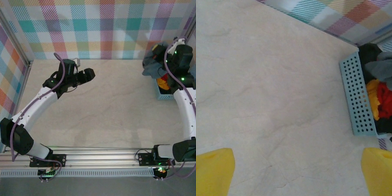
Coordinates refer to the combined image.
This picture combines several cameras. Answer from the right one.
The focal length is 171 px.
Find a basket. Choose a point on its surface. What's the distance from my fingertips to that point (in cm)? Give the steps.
Where the fingertips would meet: pixel (297, 156), depth ≈ 9.3 cm
Basket: pixel (357, 96), depth ≈ 55.4 cm
Forward = object depth − fingertip depth = 55.4 − 9.3 = 46.1 cm
Right of the fingertips ≈ 19.9 cm
Down from the fingertips ≈ -2.1 cm
Total distance = √(forward² + right² + down²) = √(46.1² + 19.9² + (-2.1)²) = 50.3 cm
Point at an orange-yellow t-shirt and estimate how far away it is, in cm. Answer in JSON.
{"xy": [372, 98], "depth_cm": 52.4}
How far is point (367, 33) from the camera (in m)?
0.719
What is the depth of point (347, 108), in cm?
58.4
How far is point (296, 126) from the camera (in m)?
0.429
